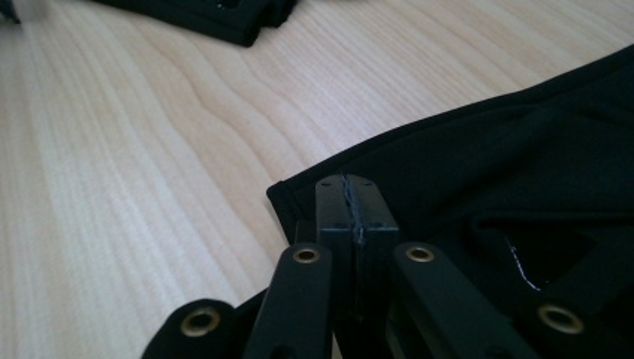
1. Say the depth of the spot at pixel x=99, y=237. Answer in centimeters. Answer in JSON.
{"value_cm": 11.9}
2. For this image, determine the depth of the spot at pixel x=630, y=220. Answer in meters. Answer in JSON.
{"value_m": 0.094}
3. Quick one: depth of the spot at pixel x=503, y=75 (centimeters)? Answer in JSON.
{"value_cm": 14.5}
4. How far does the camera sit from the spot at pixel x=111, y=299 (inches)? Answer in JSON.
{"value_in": 4.3}
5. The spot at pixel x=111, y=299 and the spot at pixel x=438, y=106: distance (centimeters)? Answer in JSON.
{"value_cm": 14.4}
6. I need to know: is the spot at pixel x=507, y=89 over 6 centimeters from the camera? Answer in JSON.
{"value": true}
